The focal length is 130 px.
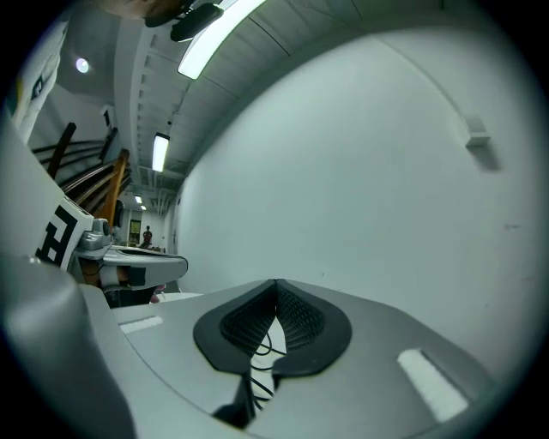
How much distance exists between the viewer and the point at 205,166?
144.6cm

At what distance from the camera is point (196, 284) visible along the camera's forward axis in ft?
3.848

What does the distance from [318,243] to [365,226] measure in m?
0.149

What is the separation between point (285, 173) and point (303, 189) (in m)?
0.125

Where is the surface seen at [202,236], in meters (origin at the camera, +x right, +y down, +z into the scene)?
(-0.716, 0.200, 1.149)

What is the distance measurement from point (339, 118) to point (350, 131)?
83 mm

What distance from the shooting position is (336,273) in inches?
13.34

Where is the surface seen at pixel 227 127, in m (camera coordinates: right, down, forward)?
(-0.518, -0.954, 1.190)

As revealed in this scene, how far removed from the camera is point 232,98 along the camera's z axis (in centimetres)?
120.9

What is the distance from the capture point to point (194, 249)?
1292mm

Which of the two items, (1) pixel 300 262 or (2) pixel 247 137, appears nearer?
(1) pixel 300 262

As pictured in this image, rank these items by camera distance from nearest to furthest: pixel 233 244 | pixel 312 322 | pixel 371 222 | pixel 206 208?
pixel 312 322 → pixel 371 222 → pixel 233 244 → pixel 206 208

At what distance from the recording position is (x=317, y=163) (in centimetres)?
43.0

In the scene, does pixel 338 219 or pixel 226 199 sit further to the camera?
pixel 226 199

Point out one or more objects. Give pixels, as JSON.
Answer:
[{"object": "cord", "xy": [269, 347]}]

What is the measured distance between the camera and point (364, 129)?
12.59 inches

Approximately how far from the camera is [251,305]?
0.074 m

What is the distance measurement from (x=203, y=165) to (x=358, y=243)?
6.113 ft
